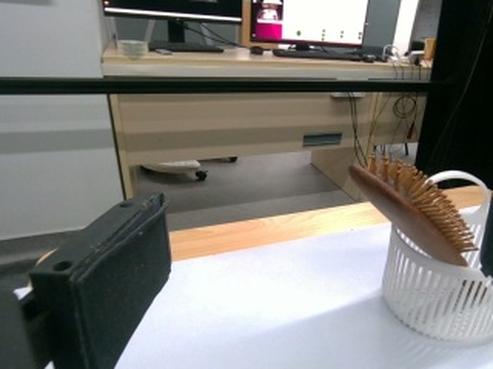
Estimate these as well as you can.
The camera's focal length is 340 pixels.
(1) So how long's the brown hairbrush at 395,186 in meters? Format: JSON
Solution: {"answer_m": 0.104}
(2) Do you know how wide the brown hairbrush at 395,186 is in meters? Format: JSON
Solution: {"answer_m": 0.043}
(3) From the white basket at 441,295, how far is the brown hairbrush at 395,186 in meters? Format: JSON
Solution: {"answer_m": 0.122}
